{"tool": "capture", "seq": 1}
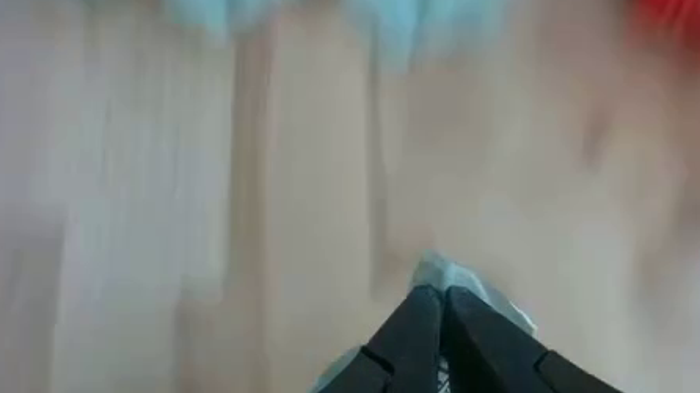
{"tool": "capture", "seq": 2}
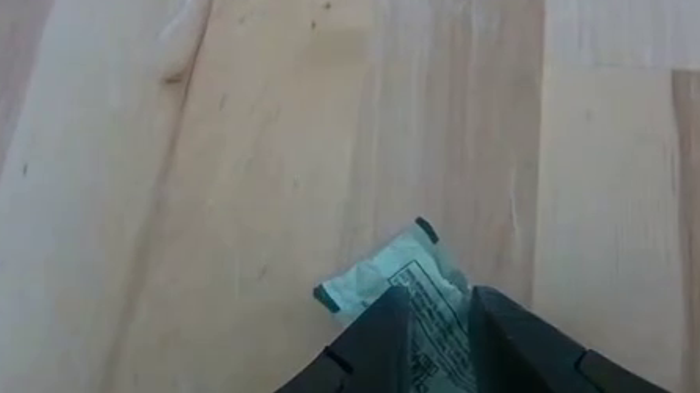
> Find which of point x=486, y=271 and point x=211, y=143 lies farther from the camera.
Of point x=486, y=271 and point x=211, y=143, the one sitting further away is point x=211, y=143.
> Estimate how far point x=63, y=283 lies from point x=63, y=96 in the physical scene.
The real-world distance between point x=63, y=96 and point x=63, y=283 is approximately 49mm.
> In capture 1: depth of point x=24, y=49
The distance from the camera to point x=24, y=49 is 163mm.
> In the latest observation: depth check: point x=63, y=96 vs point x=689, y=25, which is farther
Measured from the camera, the farther of point x=63, y=96 and point x=689, y=25 is point x=63, y=96.
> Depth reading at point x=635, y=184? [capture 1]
The camera is separated from point x=635, y=184 by 172mm.
